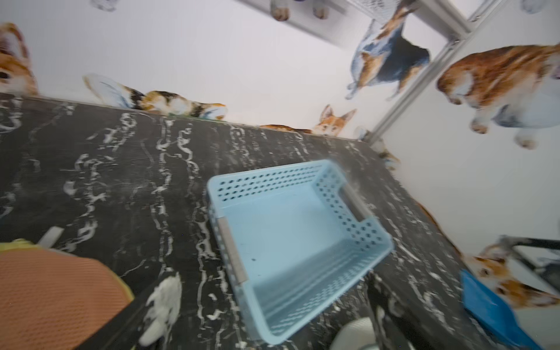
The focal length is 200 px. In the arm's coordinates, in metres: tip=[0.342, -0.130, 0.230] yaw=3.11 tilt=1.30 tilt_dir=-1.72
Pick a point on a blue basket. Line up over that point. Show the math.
Blue basket: pixel (302, 238)
Where the gripper would land: (203, 345)
Offset right in the image ≈ 0.154 m
Offset up in the image ≈ 0.161 m
Image right, in the arm's axes = (cos(yaw), sin(yaw)) = (cos(3.11), sin(3.11)) = (-1.000, 0.032)
Image up, in the arm's axes = (-sin(yaw), cos(yaw)) = (-0.032, -1.000)
Move = offset right × image right + offset up × image up = 0.154 × (-1.000, 0.032) + 0.161 × (-0.032, -1.000) = (-0.159, -0.156) m
Target = tip + move = (0.342, -0.130) + (-0.159, -0.156) = (0.183, -0.286) m
Length of the move = √((-0.159)² + (-0.156)²) = 0.223 m
Lined up before moving (within 0.02 m)? 0.223 ≥ 0.02, so no
